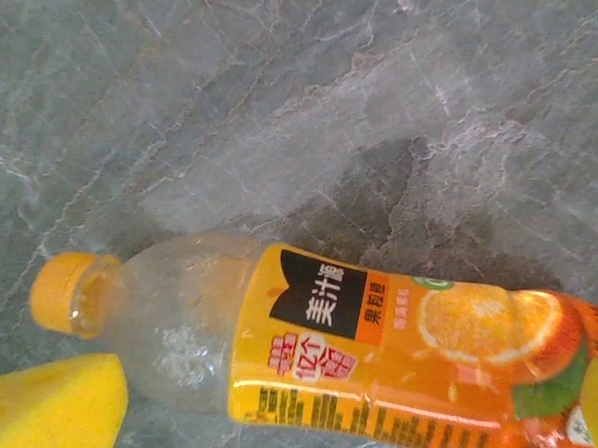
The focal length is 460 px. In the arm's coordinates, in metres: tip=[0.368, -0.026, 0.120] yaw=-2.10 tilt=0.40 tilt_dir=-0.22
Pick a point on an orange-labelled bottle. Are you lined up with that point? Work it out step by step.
Orange-labelled bottle: at (370, 361)
Spot straight below the gripper: (375, 302)
Gap right in the image ≈ -0.001 m
Gap up in the image ≈ -0.016 m
Image right, in the arm's axes = (cos(yaw), sin(yaw)) = (cos(-2.10), sin(-2.10)) = (-0.505, -0.863)
Image up, in the arm's axes = (-sin(yaw), cos(yaw)) = (0.863, -0.505)
Move = gap right × image right + gap up × image up = -0.001 × (-0.505, -0.863) + (-0.016) × (0.863, -0.505) = (-0.013, 0.009) m
Goal = tip + move = (0.368, -0.026) + (-0.013, 0.009) = (0.355, -0.017) m
Distance to move = √((-0.013)² + 0.009²) = 0.016 m
Lined up (within 0.02 m)? 0.016 < 0.02, so yes
